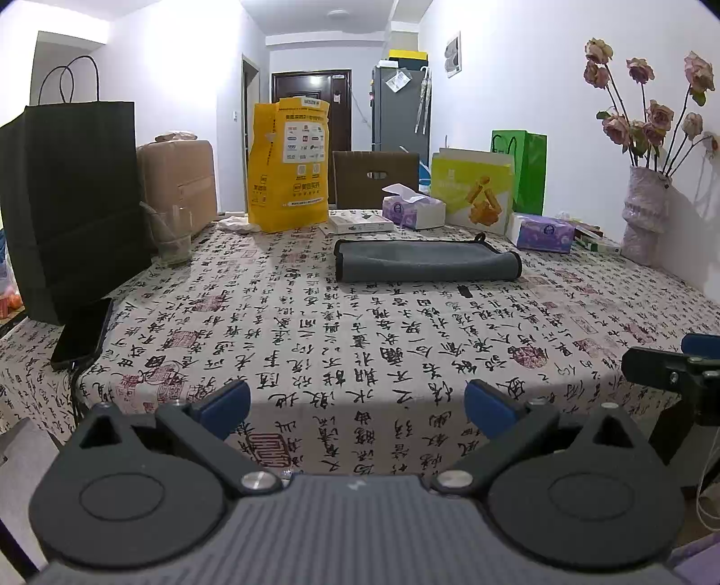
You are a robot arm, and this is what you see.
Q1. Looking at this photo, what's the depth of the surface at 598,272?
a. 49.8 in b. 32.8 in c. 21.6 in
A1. c

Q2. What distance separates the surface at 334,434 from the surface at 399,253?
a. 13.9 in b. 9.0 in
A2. a

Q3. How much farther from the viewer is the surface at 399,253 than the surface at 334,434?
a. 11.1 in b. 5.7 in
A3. a

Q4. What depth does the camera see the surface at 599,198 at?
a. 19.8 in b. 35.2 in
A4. b

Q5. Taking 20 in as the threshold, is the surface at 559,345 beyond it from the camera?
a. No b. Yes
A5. a

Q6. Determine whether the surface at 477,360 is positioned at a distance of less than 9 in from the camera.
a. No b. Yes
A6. a

